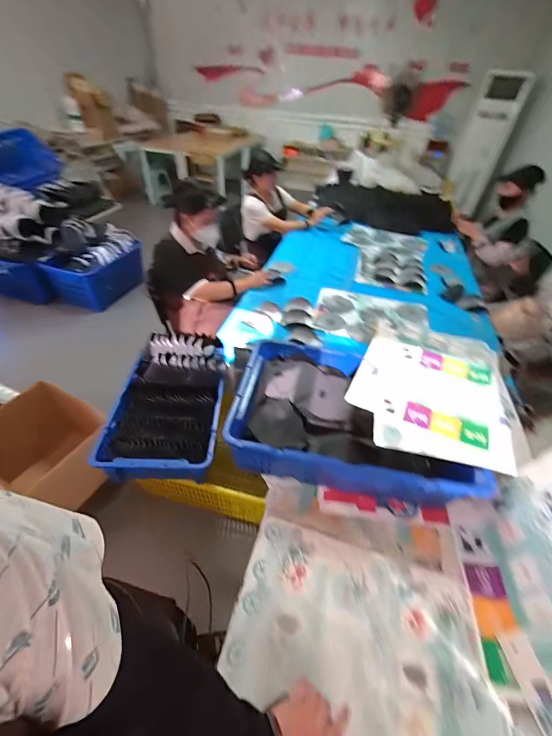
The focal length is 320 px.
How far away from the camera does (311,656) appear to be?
2.062 feet

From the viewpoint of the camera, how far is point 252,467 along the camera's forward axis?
0.88m

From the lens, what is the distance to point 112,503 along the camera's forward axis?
1550 millimetres

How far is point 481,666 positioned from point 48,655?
79.7cm

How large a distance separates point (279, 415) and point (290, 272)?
1.00 meters

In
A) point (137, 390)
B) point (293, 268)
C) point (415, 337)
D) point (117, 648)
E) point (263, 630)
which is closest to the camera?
point (117, 648)

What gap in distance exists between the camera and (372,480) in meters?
0.81

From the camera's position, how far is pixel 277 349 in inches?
42.99

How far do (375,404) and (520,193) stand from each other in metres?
2.25

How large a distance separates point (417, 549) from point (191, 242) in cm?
153.9

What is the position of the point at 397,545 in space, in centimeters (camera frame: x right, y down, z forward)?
(29.8, 43.5, 77.6)

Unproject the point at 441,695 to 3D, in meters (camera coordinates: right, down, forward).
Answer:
(0.311, 0.616, 0.596)

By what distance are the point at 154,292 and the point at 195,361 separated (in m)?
0.61

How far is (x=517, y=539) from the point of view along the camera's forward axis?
0.72 meters

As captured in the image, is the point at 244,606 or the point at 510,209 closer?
the point at 244,606

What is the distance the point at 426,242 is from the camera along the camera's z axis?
7.730ft

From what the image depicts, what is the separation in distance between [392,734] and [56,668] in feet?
2.09

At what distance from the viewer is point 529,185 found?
2081 millimetres

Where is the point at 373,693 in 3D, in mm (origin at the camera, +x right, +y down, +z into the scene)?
(183, 610, 594)

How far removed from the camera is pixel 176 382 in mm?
1400

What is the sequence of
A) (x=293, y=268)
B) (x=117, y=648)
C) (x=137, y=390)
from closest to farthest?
(x=117, y=648), (x=137, y=390), (x=293, y=268)

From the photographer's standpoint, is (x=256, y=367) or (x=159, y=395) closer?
(x=256, y=367)

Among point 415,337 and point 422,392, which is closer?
point 422,392
